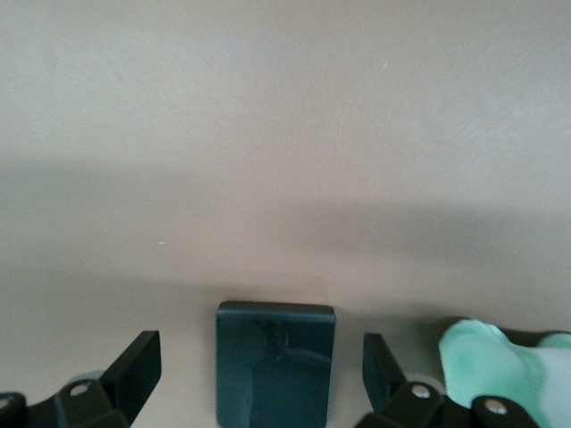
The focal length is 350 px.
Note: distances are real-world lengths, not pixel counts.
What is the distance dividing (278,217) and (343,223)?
3.9 cm

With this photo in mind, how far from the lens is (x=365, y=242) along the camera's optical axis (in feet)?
0.676

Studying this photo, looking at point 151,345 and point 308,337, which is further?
point 308,337

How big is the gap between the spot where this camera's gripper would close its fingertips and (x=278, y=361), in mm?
55

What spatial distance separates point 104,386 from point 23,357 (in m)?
0.162

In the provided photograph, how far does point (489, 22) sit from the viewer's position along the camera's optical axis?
181 millimetres

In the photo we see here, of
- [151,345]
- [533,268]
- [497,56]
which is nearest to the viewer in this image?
[151,345]

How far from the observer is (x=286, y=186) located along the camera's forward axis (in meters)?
0.201

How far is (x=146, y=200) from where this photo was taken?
203 mm

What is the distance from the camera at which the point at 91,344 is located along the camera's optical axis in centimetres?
22.1

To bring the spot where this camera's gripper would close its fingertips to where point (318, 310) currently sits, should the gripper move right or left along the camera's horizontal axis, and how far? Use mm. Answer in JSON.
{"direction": "right", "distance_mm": 29}

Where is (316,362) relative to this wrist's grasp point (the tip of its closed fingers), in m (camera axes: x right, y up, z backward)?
(0.028, -0.030, -0.045)

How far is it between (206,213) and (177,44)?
0.094 m

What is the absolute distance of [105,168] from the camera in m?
0.200

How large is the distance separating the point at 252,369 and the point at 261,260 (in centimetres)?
6.8

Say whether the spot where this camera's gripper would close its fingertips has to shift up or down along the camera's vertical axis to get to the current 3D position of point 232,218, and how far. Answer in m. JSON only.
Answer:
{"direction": "up", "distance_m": 0.058}

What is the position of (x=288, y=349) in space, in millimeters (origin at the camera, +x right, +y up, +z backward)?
(1, -81, -208)

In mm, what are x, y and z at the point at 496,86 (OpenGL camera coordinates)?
(115, 71, -188)

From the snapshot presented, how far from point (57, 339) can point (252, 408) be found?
0.134 metres

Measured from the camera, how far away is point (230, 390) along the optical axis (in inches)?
8.47

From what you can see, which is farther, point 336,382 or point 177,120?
point 336,382

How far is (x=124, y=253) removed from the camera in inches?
8.26

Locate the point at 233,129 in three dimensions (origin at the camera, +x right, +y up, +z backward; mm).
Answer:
(-31, 48, -195)

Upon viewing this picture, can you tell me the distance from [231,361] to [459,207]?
0.542ft

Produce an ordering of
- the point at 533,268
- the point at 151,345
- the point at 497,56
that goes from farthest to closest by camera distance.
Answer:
the point at 533,268 > the point at 497,56 > the point at 151,345

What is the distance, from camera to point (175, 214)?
205 mm
